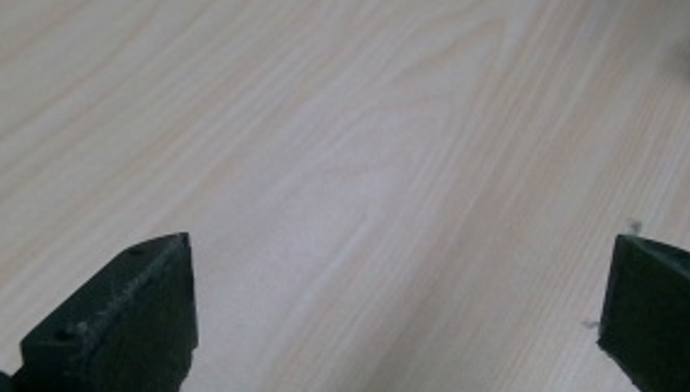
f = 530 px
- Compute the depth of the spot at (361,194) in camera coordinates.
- 8.1 in
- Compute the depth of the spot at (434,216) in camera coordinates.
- 7.9 in
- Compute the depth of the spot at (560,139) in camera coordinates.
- 8.7 in
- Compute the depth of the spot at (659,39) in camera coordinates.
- 10.0 in
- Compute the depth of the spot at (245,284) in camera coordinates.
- 7.3 in
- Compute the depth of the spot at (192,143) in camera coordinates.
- 8.5 in
